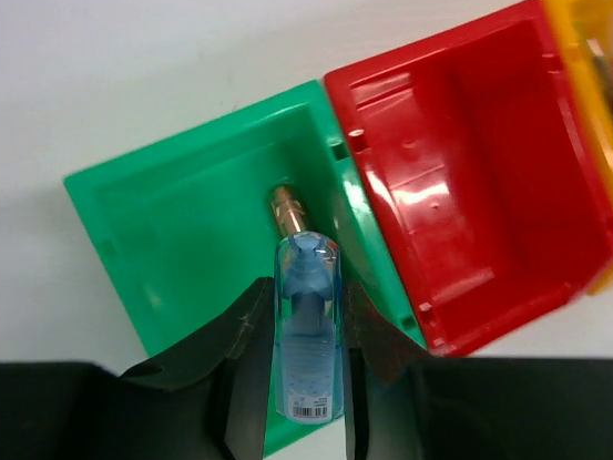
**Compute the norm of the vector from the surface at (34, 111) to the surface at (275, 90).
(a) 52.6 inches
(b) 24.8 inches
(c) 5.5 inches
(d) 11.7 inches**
c

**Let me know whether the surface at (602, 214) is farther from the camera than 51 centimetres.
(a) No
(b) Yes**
a

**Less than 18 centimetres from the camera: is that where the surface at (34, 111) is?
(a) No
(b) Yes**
a

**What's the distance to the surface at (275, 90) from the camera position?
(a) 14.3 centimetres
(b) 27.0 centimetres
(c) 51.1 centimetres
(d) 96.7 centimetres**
b

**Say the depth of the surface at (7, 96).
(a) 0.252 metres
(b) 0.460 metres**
a

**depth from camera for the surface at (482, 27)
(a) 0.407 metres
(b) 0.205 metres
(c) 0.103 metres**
b

